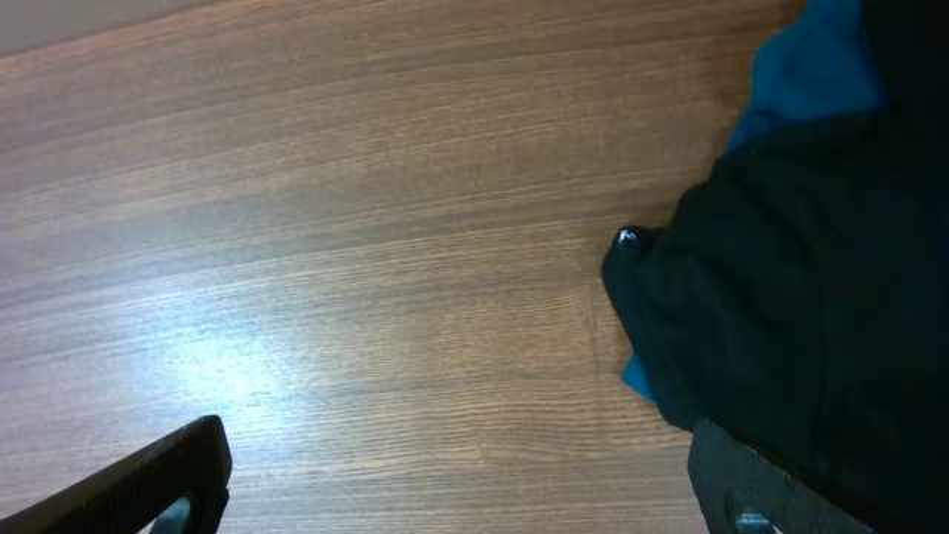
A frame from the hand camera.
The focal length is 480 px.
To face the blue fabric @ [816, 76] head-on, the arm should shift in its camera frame up.
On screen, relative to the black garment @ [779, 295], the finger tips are lower.
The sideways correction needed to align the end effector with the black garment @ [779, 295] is 6.7 inches to the right.
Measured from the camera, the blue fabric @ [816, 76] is 11.1 inches away.
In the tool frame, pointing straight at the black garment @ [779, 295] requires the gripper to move down.
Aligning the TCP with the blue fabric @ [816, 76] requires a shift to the right.
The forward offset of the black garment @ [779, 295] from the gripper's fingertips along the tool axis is 6.4 inches.
